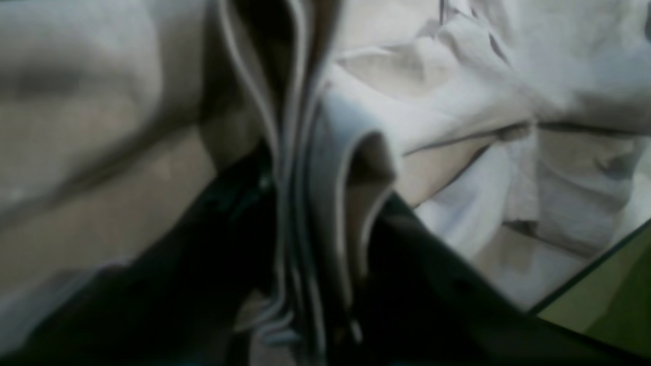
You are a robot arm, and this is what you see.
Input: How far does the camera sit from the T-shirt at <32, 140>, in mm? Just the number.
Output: 105
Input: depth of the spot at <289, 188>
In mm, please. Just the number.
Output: 94
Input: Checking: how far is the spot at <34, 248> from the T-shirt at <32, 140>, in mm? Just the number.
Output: 34
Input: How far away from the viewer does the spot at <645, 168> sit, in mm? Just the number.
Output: 220
